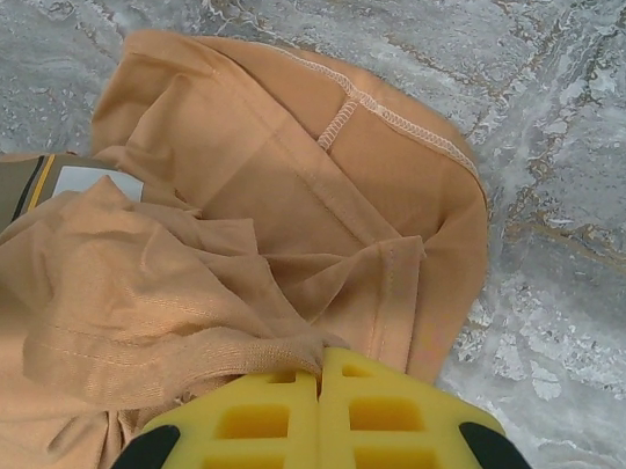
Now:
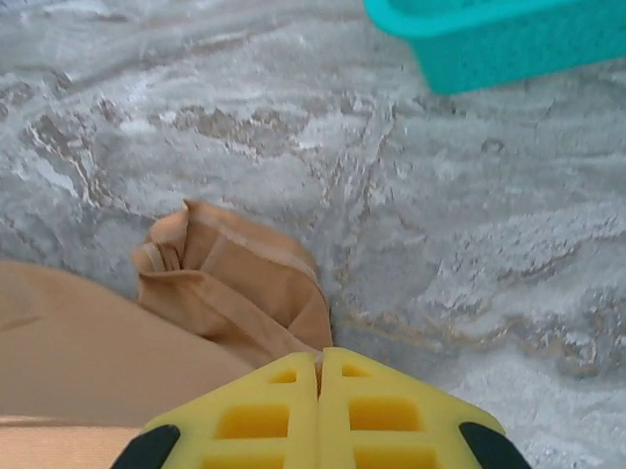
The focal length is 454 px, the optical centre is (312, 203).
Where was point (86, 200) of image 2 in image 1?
[206, 6]
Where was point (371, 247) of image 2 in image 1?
[585, 142]
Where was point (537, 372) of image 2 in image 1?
out of view
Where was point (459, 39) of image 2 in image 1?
out of view
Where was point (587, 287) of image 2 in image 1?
out of view
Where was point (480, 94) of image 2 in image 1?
out of view
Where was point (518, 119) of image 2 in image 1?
out of view
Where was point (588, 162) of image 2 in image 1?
out of view
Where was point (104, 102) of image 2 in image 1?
out of view
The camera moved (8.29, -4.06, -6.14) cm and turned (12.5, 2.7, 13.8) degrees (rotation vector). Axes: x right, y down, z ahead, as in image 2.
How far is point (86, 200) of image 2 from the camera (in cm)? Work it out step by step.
Match in image 1: (206, 6)
Lens distortion: small
Without the rotation = (206, 6) rotated by (-12.5, -2.7, -13.8) degrees = (160, 144)
Disparity in x = 160 - 86 = 74 px
Pixels from centre = 160 - 312 = -152 px
Depth = (focal length * move right - pixels from centre * move ahead) / disparity = (454 * 8.29 - (-152) * (-6.14)) / 74 = (3763.66 - 933.28) / 74 = 2830.38 / 74 = 38.2 cm
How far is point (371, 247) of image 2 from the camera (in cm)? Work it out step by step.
Match in image 1: (585, 142)
Lens distortion: small
Without the rotation = (585, 142) rotated by (-12.5, -2.7, -13.8) degrees = (542, 183)
Disparity in x = 542 - 371 = 171 px
Pixels from centre = 542 - 312 = 230 px
Depth = (focal length * move right - pixels from centre * move ahead) / disparity = (454 * 8.29 - 230 * (-6.14)) / 171 = (3763.66 - (-1412.2)) / 171 = 5175.86 / 171 = 30.3 cm
